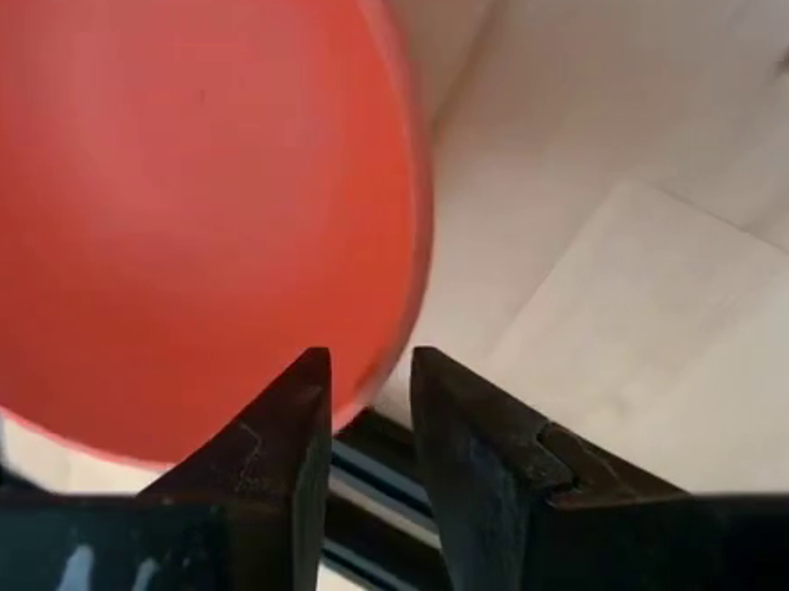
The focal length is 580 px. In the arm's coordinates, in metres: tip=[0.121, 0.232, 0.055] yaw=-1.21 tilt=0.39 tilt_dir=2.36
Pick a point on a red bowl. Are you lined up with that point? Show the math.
Red bowl: at (110, 179)
Where the gripper would land: (447, 235)
Error right in the image: about -0.103 m
Error up in the image: about 0.009 m
Image right, in the arm's axes = (cos(yaw), sin(yaw)) = (cos(-1.21), sin(-1.21)) = (0.353, -0.936)
Image up, in the arm's axes = (-sin(yaw), cos(yaw)) = (0.936, 0.353)
Move = error right * image right + error up * image up = -0.103 * (0.353, -0.936) + 0.009 * (0.936, 0.353) = (-0.028, 0.100) m
New position = tip + move = (0.121, 0.232) + (-0.028, 0.100) = (0.093, 0.332) m
Distance to move = sqrt((-0.028)^2 + 0.100^2) = 0.104 m
Lined up (within 0.02 m)? 0.104 >= 0.02, so no
